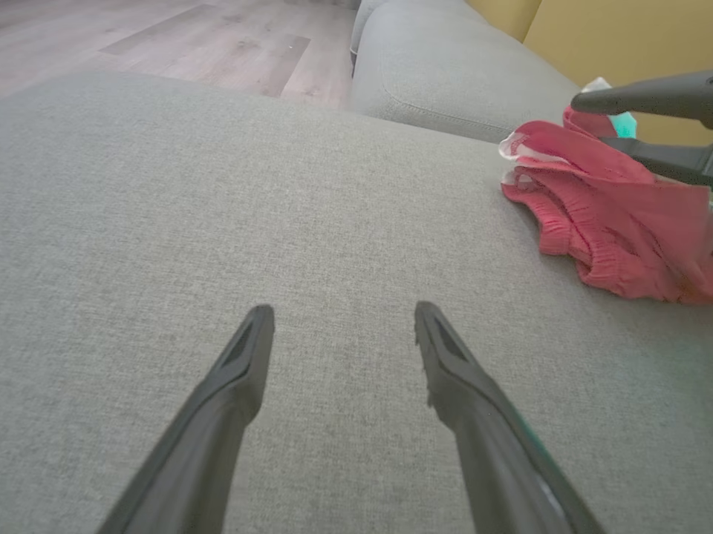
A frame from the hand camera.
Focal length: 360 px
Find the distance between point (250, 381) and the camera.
Approximately 80mm.

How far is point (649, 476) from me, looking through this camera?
Approximately 168mm.

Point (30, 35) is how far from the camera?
Approximately 1363mm.

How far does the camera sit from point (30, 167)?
Approximately 229mm.

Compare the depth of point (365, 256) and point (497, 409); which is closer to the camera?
Point (497, 409).

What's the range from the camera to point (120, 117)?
Approximately 298mm.

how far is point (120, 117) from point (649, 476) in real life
Approximately 426mm.

